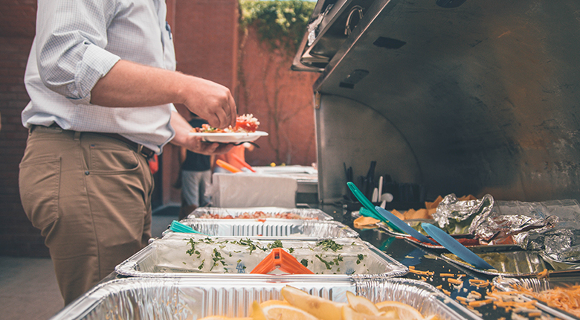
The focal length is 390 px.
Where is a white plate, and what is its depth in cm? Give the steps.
Position in the image: (230, 136)
Opposite edges: (190, 135), (267, 135)
Size in pixels = 267 - 190 = 77 px
Physical size ≈ 23.0 cm
Depth = focal length · physical size / size in pixels = 390 · 23.0 / 77 = 116.5 cm
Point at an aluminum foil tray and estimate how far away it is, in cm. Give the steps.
Position in the image: (251, 255)
Opposite edges: (120, 264), (407, 269)
Size in pixels = √((407 - 120)² + (269 - 264)²) = 287 px
Physical size ≈ 52.6 cm
Depth = focal length · physical size / size in pixels = 390 · 52.6 / 287 = 71.5 cm
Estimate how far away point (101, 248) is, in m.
0.84
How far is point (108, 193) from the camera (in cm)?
87.5
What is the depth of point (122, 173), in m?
0.89
